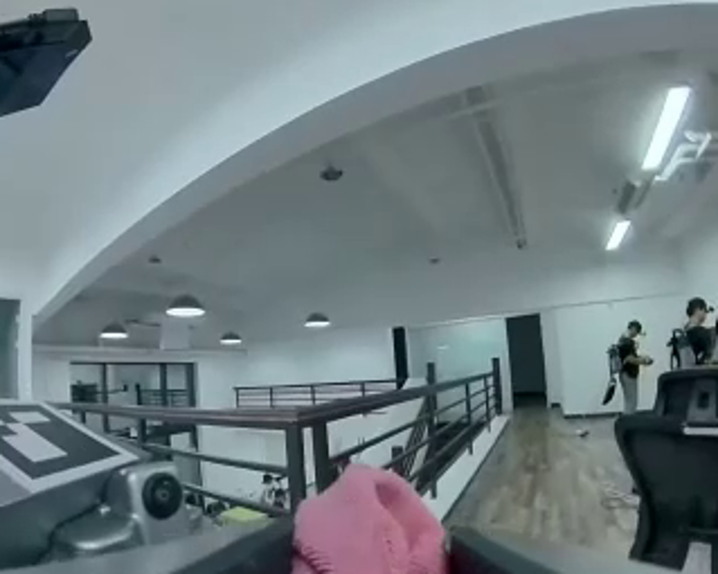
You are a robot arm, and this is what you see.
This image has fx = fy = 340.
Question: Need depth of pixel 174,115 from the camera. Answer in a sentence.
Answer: The distance between the lens and pixel 174,115 is 1.90 metres.

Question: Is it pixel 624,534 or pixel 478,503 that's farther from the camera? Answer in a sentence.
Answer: Comparing how far pixel 624,534 and pixel 478,503 are from the camera, the farther is pixel 478,503.

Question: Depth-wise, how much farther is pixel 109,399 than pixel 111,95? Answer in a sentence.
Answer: Taking pixel 111,95 as the reference, pixel 109,399 is farther away by 4.13 metres.

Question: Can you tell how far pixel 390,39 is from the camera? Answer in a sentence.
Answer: Pixel 390,39 lies at roughly 1.14 metres from the camera.

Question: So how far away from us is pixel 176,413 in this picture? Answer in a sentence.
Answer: The distance from the camera to pixel 176,413 is 1.52 metres.

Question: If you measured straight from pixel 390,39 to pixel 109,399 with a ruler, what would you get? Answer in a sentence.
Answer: The vector from pixel 390,39 to pixel 109,399 has a length of 8.34 metres.

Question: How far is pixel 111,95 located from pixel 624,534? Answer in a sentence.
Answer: distance from pixel 111,95 to pixel 624,534 is roughly 4.57 metres

